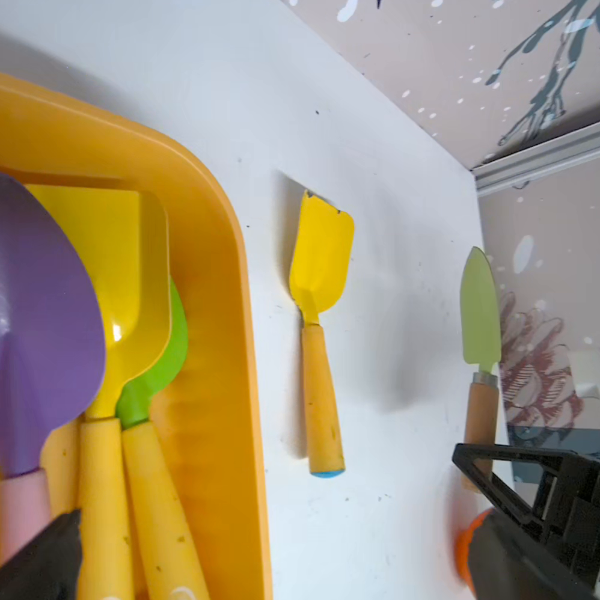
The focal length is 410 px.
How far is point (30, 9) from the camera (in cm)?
21.2
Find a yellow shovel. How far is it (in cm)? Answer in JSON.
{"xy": [321, 255], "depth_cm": 33.4}
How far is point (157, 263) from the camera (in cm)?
19.6
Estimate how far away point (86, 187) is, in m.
0.184
